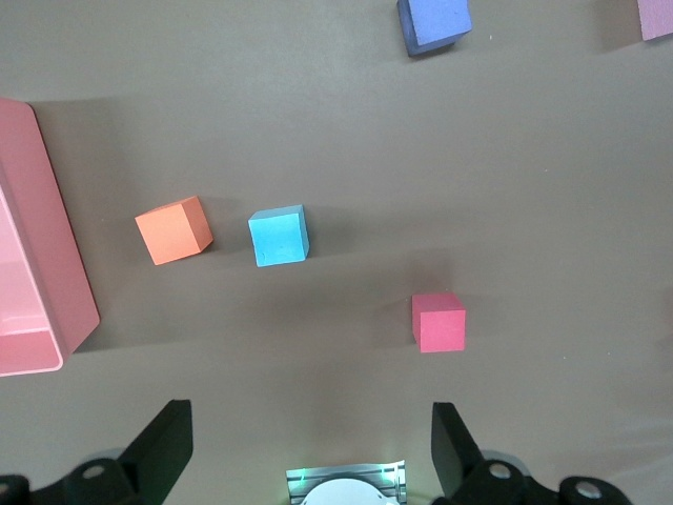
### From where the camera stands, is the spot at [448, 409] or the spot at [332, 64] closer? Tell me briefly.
The spot at [448, 409], it seems.

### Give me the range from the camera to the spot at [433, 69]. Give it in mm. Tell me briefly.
Looks like 491 mm.

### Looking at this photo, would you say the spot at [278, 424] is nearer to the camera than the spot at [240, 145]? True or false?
false

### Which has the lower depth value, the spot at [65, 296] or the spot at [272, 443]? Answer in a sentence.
That's the spot at [65, 296].

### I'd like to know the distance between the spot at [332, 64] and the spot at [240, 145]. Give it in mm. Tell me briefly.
Close to 150 mm.

